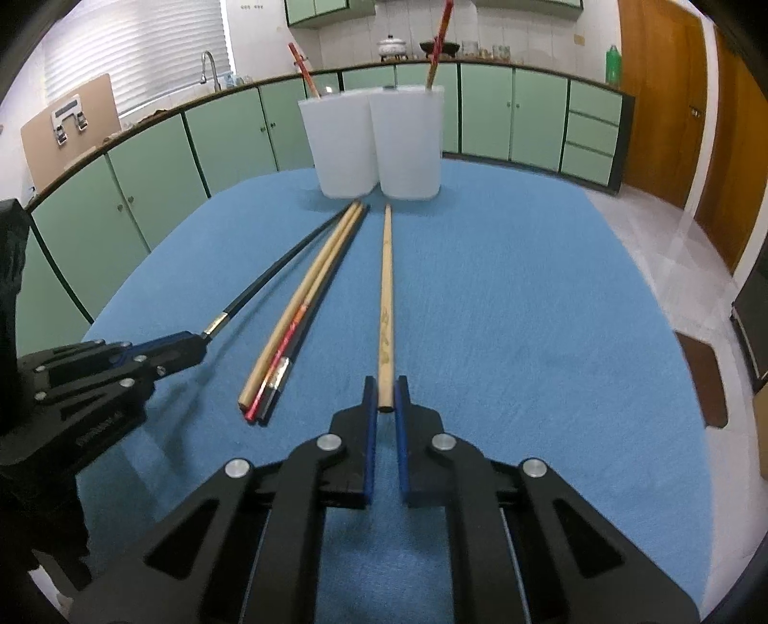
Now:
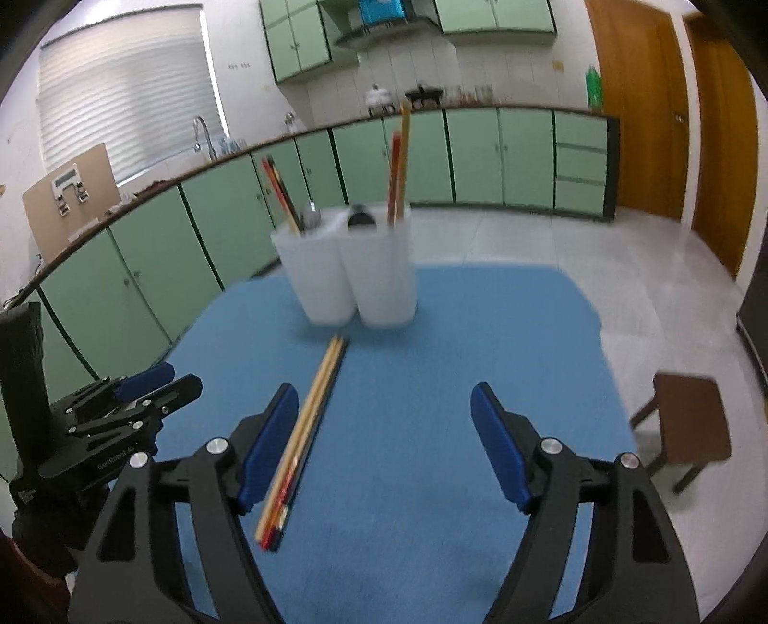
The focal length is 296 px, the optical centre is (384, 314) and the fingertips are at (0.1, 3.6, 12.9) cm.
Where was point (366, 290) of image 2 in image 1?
[393, 154]
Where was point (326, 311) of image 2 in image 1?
[345, 182]
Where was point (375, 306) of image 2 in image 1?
[399, 176]
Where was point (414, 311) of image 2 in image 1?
[438, 188]
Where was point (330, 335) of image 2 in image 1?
[349, 202]
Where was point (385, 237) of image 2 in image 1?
[422, 94]
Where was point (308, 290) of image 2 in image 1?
[329, 156]
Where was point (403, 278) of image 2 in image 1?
[432, 145]
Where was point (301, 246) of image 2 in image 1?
[329, 103]
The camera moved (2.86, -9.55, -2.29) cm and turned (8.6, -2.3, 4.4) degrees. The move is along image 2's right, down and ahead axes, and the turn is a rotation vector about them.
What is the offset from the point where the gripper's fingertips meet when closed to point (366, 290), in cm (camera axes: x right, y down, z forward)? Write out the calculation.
Match in image 1: (393, 154)
Lens distortion: too large to triangulate
Depth by eye: about 31.6 cm
Right of the camera = (x - centre x) * depth / focal length = (366 - 384) * 31.6 / 296 = -1.9 cm
Down from the camera = (y - centre y) * depth / focal length = (290 - 314) * 31.6 / 296 = -2.6 cm
From the fingertips = (right, down, depth) - fingertips = (-1.9, -2.6, 31.6) - (0.1, 3.6, 12.9) = (-2.0, -6.2, 18.7) cm
Is that point where the fingertips would close? no
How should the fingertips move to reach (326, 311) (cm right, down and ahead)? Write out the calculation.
Match in image 1: (345, 182)
Lens distortion: too large to triangulate
Depth by eye: about 35.3 cm
Right of the camera = (x - centre x) * depth / focal length = (326 - 384) * 35.3 / 296 = -6.9 cm
Down from the camera = (y - centre y) * depth / focal length = (311 - 314) * 35.3 / 296 = -0.4 cm
From the fingertips = (right, down, depth) - fingertips = (-6.9, -0.4, 35.3) - (0.1, 3.6, 12.9) = (-7.0, -4.0, 22.4) cm
Is that point where the fingertips would close? no
